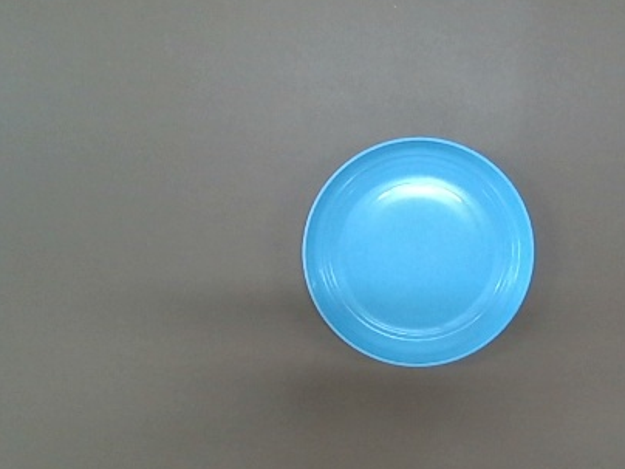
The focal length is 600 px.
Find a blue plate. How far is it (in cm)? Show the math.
Position in the image: (416, 248)
Edges: (303, 252), (532, 252)
Size in pixels = 532 - 303 = 229 px
Actual size ≈ 19.5 cm
Distance from the camera = focal length × actual size / size in pixels = 600 × 19.5 / 229 = 51.1 cm
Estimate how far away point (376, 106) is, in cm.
51.7
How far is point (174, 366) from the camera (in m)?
0.55
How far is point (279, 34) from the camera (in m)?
0.51
